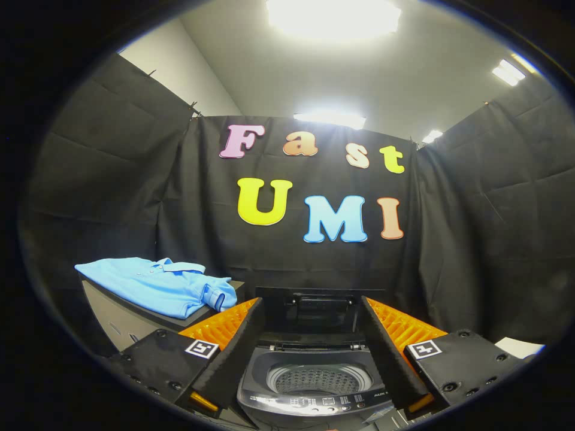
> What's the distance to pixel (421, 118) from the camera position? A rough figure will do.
That's 208 cm.
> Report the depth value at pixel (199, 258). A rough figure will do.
I'd say 102 cm.
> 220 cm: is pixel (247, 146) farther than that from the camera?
no
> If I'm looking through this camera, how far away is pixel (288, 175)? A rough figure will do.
It's about 118 cm away.
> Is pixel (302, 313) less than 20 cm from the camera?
no
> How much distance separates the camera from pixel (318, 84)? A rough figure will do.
It's roughly 203 cm from the lens.
